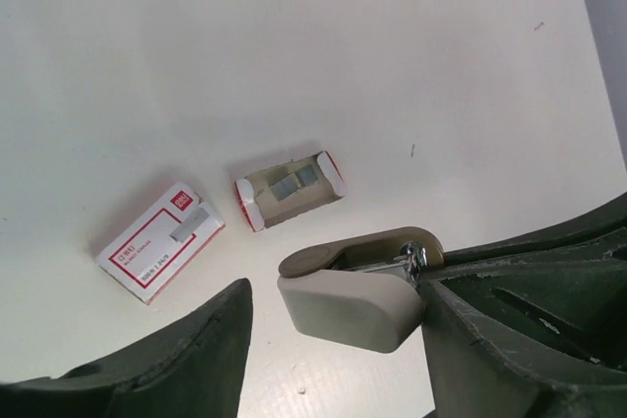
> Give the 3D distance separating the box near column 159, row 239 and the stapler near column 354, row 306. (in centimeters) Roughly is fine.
around 15 cm
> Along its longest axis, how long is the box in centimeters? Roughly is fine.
around 7 cm
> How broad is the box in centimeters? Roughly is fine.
around 4 cm
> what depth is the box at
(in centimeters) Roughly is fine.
around 25 cm
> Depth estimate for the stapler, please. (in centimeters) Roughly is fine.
around 14 cm
